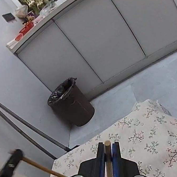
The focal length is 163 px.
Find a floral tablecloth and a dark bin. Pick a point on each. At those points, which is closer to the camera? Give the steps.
Floral tablecloth: pixel (159, 145), depth: about 45.2 cm
Dark bin: pixel (72, 102), depth: about 111.3 cm
Depths: 45.2 < 111.3
Answer: floral tablecloth
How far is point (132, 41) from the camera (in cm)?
112.1
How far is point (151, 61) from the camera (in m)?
1.24
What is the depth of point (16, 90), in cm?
94.4
